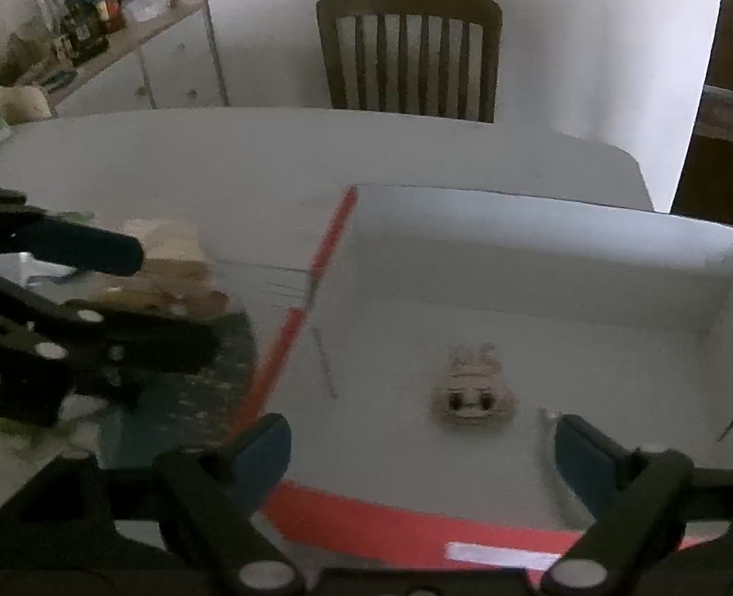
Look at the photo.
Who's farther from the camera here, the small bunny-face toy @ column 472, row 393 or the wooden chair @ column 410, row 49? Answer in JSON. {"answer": "wooden chair"}
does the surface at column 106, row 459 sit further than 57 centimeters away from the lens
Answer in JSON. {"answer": false}
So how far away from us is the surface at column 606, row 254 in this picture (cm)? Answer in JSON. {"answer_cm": 29.7}
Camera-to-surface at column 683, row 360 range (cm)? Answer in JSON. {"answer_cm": 30.4}
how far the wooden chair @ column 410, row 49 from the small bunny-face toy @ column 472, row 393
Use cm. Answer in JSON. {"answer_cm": 100.7}
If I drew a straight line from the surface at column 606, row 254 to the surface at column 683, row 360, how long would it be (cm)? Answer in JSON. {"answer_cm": 9.4}
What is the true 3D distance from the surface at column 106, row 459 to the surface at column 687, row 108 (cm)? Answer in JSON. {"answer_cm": 116.4}
